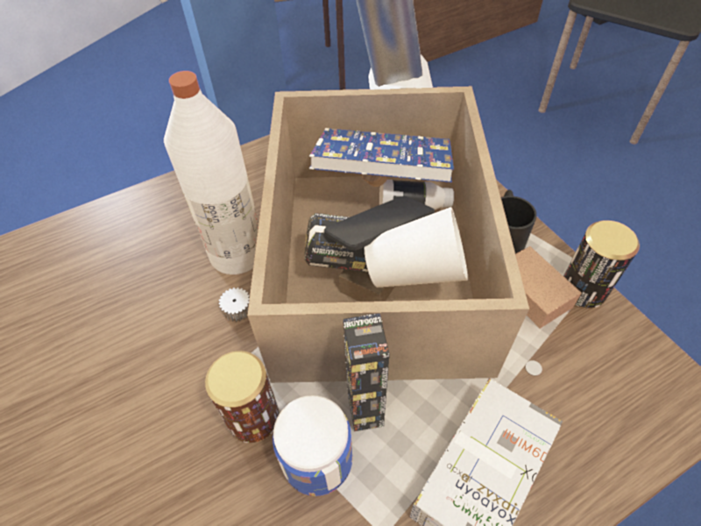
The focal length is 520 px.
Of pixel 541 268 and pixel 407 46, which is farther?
pixel 407 46

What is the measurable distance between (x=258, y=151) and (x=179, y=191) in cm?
16.4

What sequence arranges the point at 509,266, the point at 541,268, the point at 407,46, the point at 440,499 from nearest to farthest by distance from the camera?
the point at 440,499, the point at 509,266, the point at 541,268, the point at 407,46

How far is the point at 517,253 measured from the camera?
766mm

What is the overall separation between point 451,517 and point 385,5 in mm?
662

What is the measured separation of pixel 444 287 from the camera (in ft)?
2.548

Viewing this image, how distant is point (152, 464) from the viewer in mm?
635

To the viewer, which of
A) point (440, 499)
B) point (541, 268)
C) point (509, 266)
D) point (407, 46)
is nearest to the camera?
point (440, 499)

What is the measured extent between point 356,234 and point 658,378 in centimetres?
44.0

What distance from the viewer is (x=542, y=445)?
1.878 ft

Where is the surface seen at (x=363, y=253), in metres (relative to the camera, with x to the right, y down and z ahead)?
(0.017, -0.012, 0.688)

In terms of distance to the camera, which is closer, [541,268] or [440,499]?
[440,499]

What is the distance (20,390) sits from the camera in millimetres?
697

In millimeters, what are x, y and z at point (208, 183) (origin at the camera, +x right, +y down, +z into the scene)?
(-177, -99, 654)

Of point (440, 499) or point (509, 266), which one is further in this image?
point (509, 266)

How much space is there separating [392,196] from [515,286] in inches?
10.65

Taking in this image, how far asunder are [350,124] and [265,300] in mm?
368

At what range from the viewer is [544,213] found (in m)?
1.869

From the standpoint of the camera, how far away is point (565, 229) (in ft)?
5.979

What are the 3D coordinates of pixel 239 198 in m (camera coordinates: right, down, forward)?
(-0.148, -0.086, 0.700)

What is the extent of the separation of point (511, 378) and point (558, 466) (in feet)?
0.389

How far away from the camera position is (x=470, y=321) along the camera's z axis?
575 mm

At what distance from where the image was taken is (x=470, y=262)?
772mm
